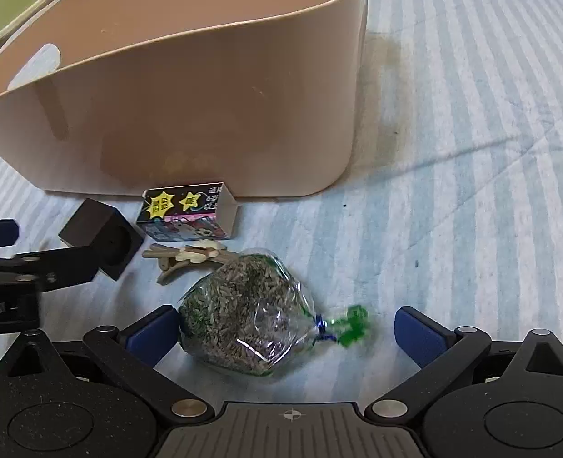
- the point at <291, 394> observed depth: 5 inches
- camera-to-point at <242, 10> distance: 10 inches
- range to the point at <27, 278>: 4 inches
